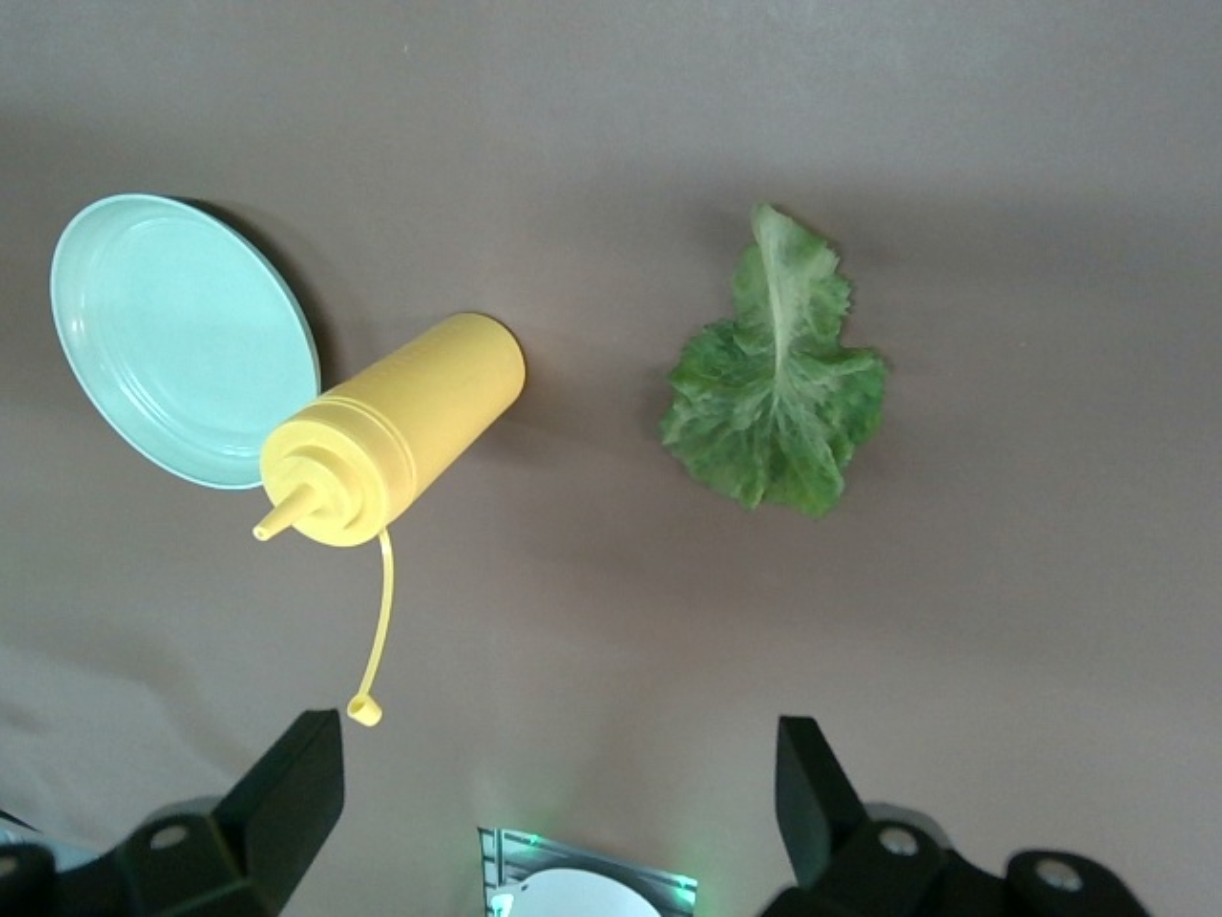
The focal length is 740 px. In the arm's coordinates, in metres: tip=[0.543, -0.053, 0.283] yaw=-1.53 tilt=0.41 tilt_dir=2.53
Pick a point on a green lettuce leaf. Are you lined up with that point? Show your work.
Green lettuce leaf: pixel (774, 405)
Spot straight below the gripper: (720, 358)
Offset right in the picture: about 0.031 m
Offset up in the picture: about -0.021 m
Picture right, in the arm's axes = (cos(yaw), sin(yaw)) = (cos(-1.53), sin(-1.53)) = (0.041, -0.999)
Picture up, in the arm's axes = (-sin(yaw), cos(yaw)) = (0.999, 0.041)
Move = offset right * picture right + offset up * picture up = 0.031 * (0.041, -0.999) + (-0.021) * (0.999, 0.041) = (-0.020, -0.032) m
Target = tip + move = (0.543, -0.053) + (-0.020, -0.032) = (0.523, -0.085) m
Length of the move = sqrt((-0.020)^2 + (-0.032)^2) = 0.038 m
Lined up (within 0.02 m)? 0.038 >= 0.02, so no
